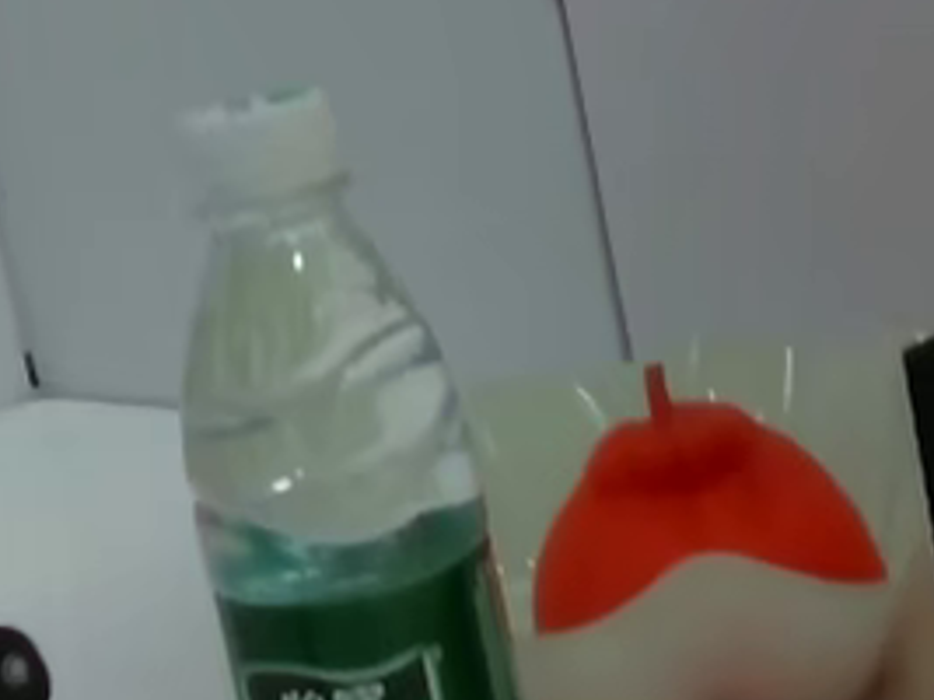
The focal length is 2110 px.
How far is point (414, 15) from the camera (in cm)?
78.0
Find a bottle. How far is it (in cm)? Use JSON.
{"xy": [330, 467], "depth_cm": 41.7}
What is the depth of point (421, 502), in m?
0.421
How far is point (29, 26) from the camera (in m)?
0.977
